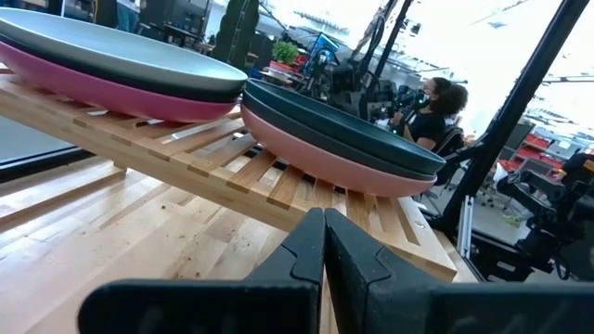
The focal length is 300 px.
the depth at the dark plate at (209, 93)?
24.8 centimetres
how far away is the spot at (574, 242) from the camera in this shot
76.3 centimetres
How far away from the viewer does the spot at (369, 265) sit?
6.5 centimetres
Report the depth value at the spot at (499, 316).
3.6 centimetres
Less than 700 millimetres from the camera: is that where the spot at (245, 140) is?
Yes
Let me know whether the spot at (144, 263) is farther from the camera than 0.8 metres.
No
